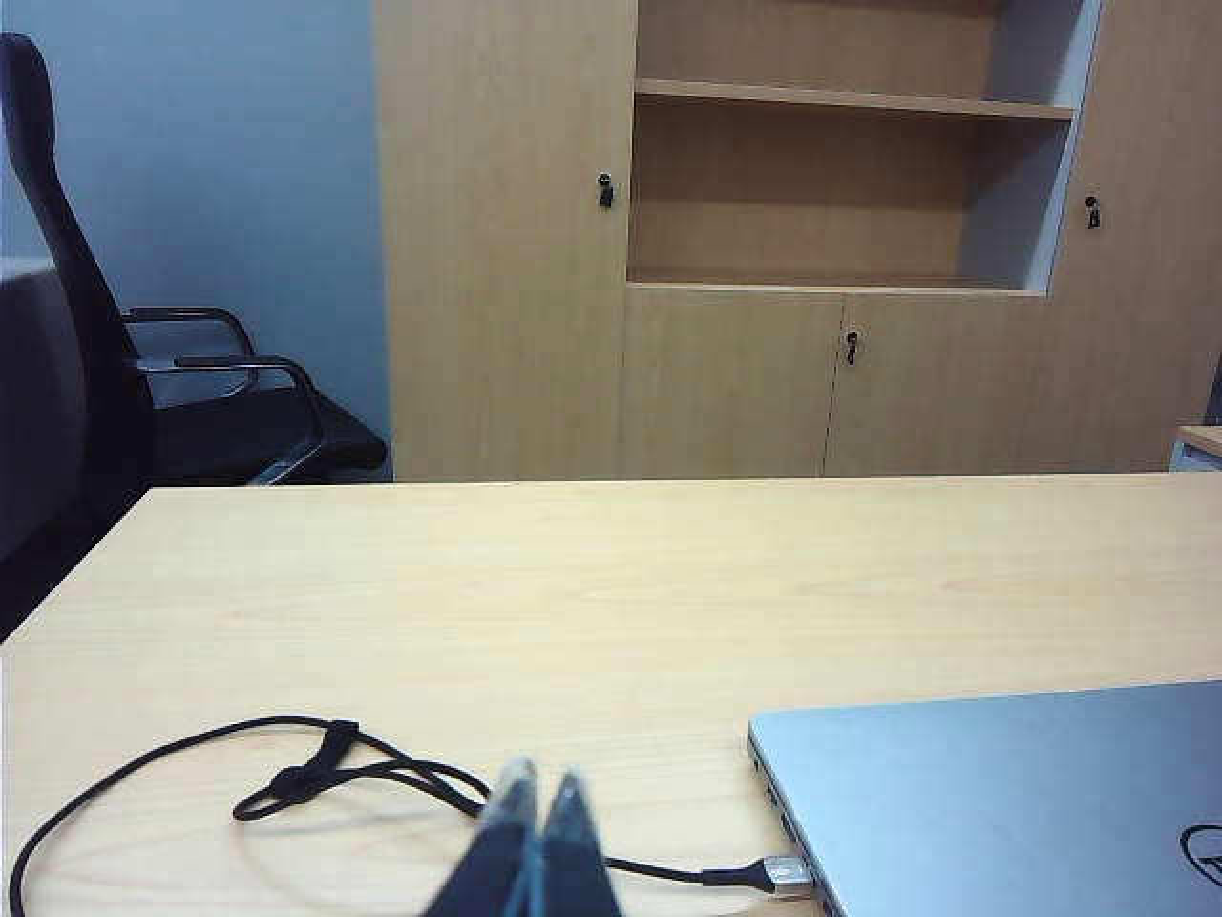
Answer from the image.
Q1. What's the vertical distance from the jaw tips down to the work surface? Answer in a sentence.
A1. To bring its tips level with the work surface, the hand must descend 19.3 cm.

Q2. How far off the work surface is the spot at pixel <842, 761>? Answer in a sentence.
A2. Relative to the work surface, the height of the spot at pixel <842, 761> is 2.1 cm.

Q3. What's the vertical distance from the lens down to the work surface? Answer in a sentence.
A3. The lens's height over the work surface is 25.9 cm.

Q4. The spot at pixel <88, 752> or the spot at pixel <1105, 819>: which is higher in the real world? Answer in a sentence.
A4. The one that's higher is the spot at pixel <1105, 819>.

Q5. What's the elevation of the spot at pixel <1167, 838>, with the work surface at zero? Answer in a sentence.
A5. Measured up from the work surface, the spot at pixel <1167, 838> is at 2.0 cm.

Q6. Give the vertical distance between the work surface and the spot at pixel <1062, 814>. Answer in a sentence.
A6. Relative to the work surface, the height of the spot at pixel <1062, 814> is 2.0 cm.

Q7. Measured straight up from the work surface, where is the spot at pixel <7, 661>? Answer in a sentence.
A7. The spot at pixel <7, 661> is 0.0 cm above the work surface.

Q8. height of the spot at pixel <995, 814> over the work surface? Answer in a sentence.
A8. Measured up from the work surface, the spot at pixel <995, 814> is at 2.0 cm.

